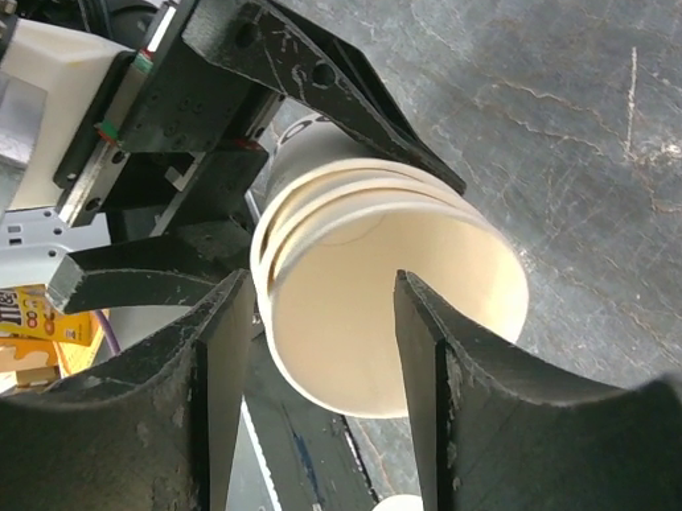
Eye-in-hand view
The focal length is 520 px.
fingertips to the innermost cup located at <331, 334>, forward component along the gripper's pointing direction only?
0.009 m
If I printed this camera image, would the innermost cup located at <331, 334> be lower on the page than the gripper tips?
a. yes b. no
a
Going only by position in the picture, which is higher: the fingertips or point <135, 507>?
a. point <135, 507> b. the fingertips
b
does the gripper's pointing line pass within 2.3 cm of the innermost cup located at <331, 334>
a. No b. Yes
a
